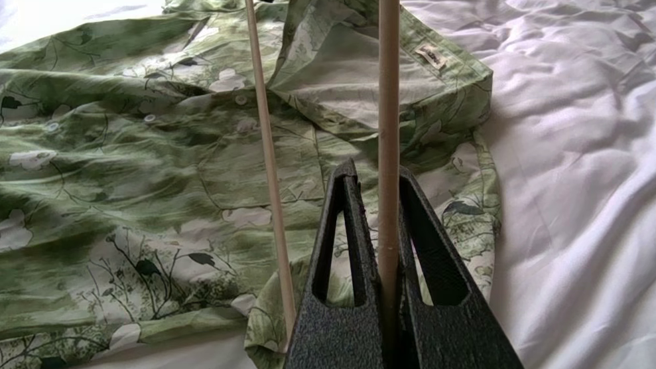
> Taking depth into account, what's the distance between the surface at (29, 47) and the surface at (253, 234)?
0.425 meters
> Which of the surface at (466, 67) and the surface at (593, 328) is at the greater distance from the camera?
the surface at (466, 67)
> How far does the surface at (253, 234) lie from the point of view of this shot?
0.368 meters
> the depth at the surface at (534, 342)?
0.289 meters
> Checking: how far is the surface at (29, 47) from my camera right now?
0.550 meters
> What's the distance from my viewpoint to the surface at (118, 316)?
0.324 meters
> Camera distance of the surface at (621, 208)?
0.351 meters
> Kindly provide the distance between the surface at (593, 328) and the surface at (118, 316).
0.349 meters
